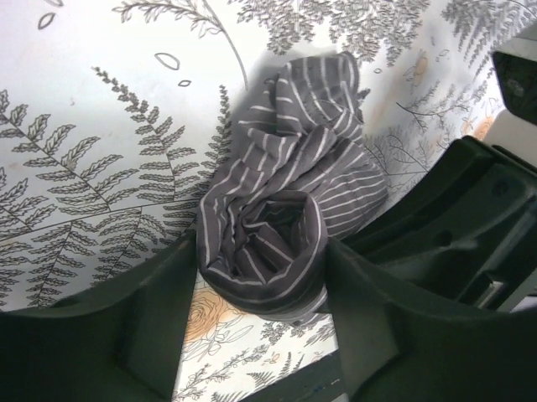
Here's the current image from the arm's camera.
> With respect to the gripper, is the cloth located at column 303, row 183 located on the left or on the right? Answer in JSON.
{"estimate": "right"}
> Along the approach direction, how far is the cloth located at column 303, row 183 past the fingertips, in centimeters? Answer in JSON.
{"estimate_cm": 1.9}
